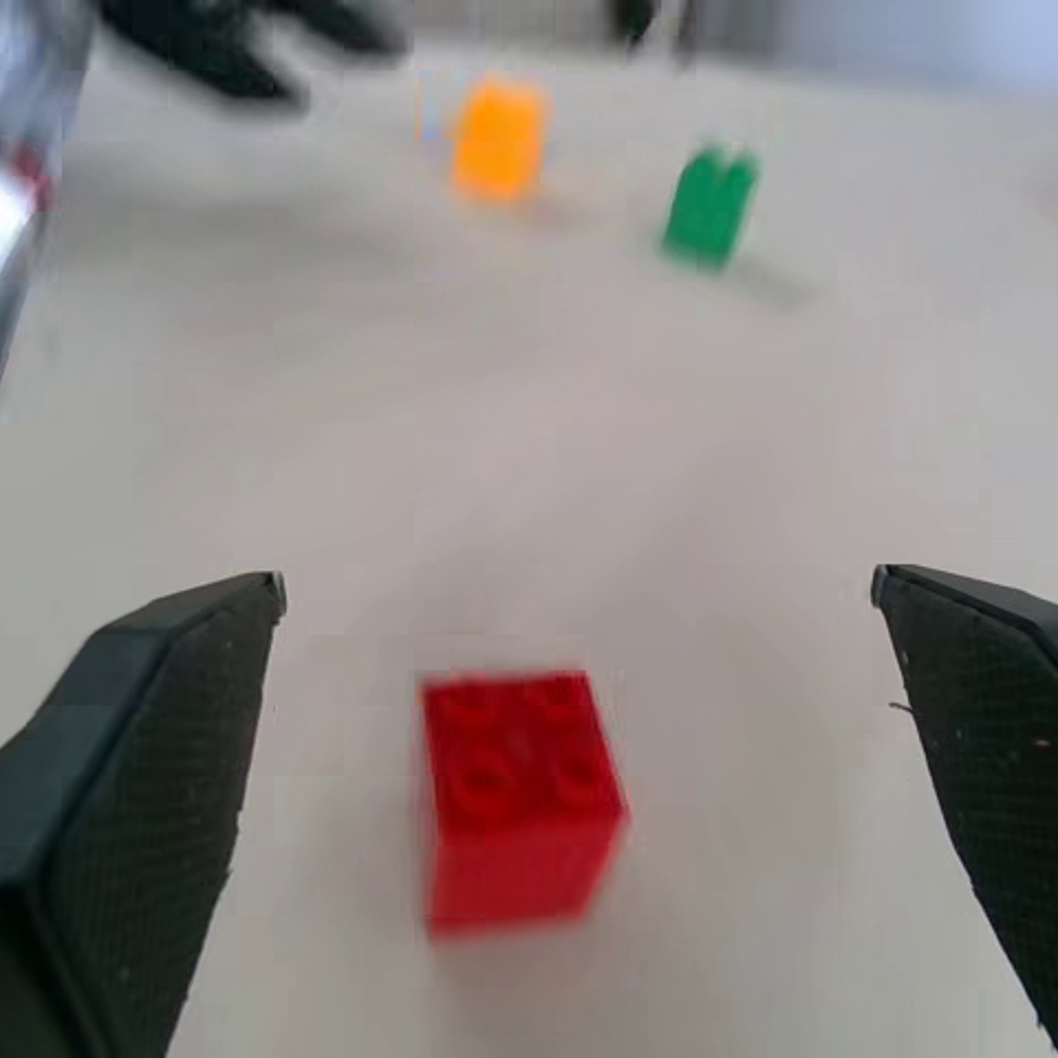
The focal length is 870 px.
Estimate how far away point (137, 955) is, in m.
0.064
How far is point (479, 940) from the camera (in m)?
0.155
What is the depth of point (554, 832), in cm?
13.7
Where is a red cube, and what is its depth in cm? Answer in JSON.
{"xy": [516, 790], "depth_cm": 14.0}
